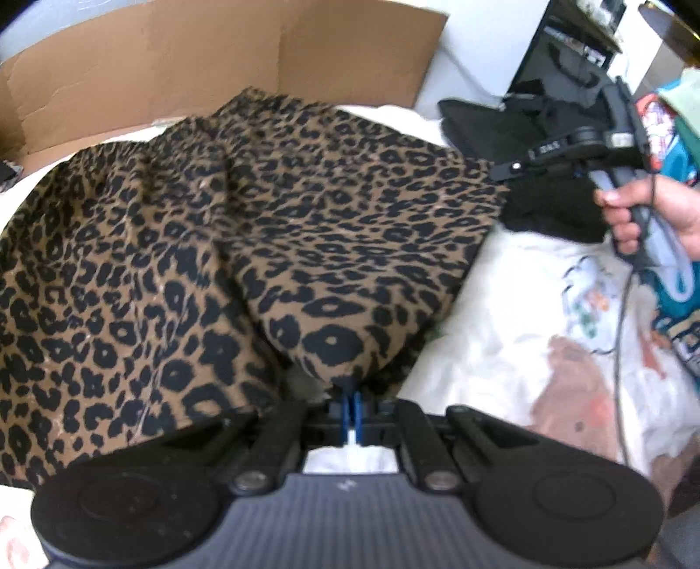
Prompt: Find the difference in distance from the camera, the surface at (114, 130) versus the surface at (88, 392). Report lengths in m.
Response: 0.19

Prompt: Is the surface at (391, 144) nearer than 0.7 meters to the camera or not?
Response: Yep

Prompt: I'd like the distance from the camera to the surface at (265, 107). Report lengths in m.
Response: 0.38

